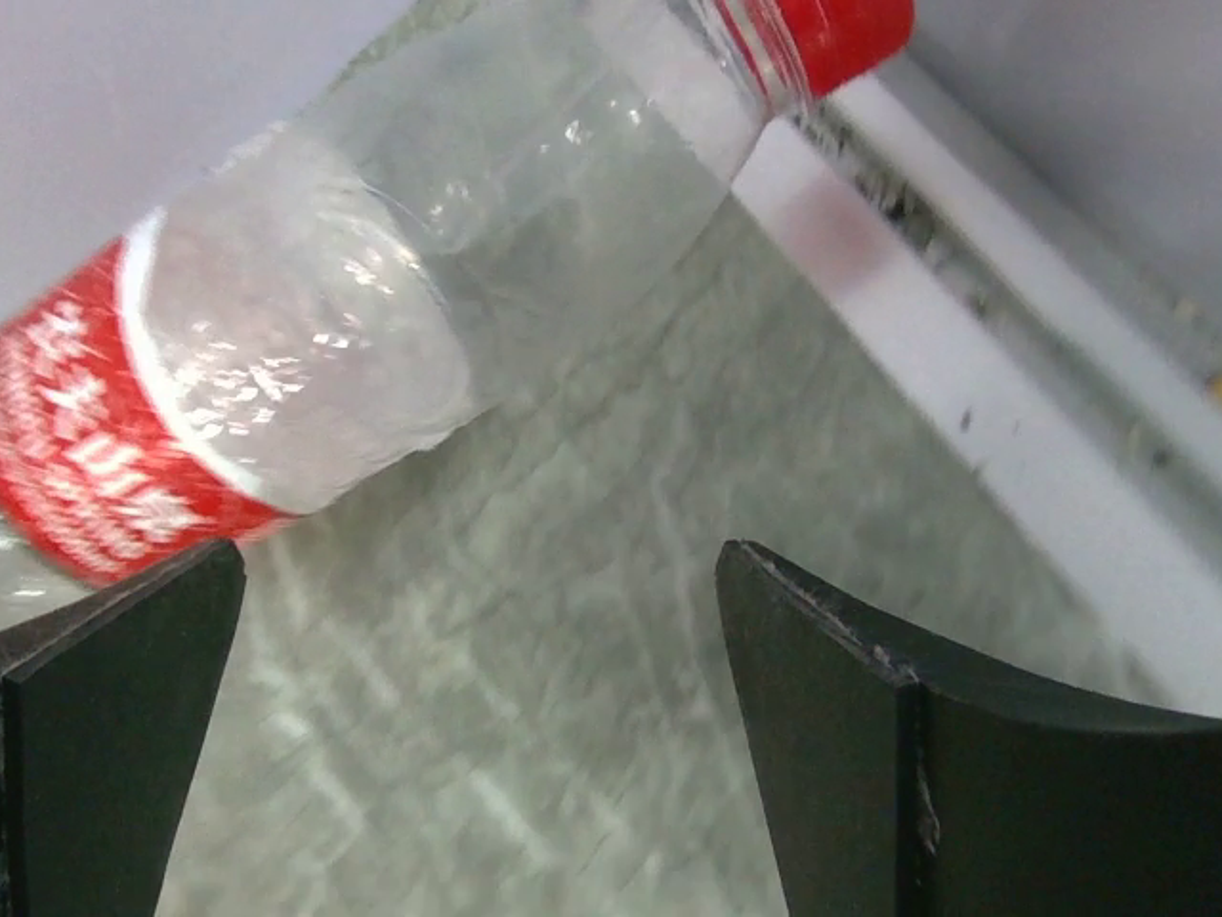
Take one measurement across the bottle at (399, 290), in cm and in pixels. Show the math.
Physical size ≈ 6.2 cm
Opposite edges: (290, 123), (479, 411)
Apparent size = √((479 − 290)² + (411 − 123)²) = 344 px
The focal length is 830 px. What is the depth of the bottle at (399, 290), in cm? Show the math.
Depth = focal length × physical size ÷ apparent size = 830 × 6.2 ÷ 344 = 15.0 cm
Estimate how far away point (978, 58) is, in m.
0.160
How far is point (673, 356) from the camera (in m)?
0.169
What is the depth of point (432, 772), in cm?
17.5
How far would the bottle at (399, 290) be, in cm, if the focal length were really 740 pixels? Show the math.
Depth = focal length × physical size ÷ apparent size = 740 × 6.2 ÷ 344 = 13.3 cm
